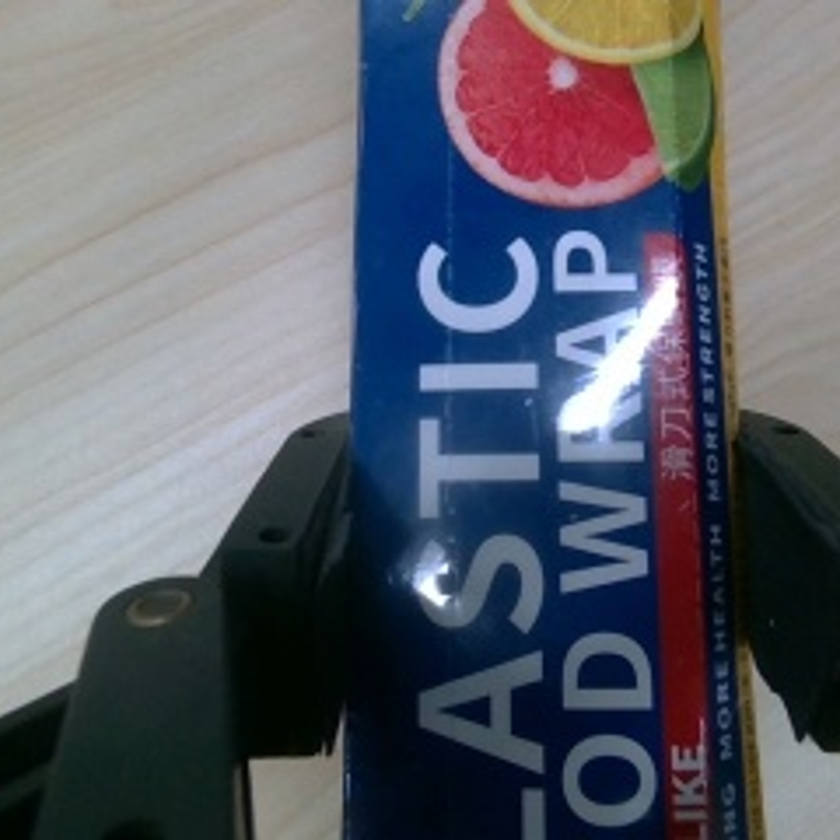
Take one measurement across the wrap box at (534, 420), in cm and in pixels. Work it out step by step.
Physical size ~ 4.6 cm
Edges: (351, 420), (733, 420)
Size in pixels = 733 - 351 = 382 px
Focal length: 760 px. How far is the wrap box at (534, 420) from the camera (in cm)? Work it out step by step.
Depth = focal length * physical size / size in pixels = 760 * 4.6 / 382 = 9.2 cm
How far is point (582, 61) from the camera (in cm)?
10.0
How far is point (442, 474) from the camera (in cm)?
9.0
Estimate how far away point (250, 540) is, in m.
0.07
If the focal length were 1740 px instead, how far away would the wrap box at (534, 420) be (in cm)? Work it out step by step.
Depth = focal length * physical size / size in pixels = 1740 * 4.6 / 382 = 21.0 cm
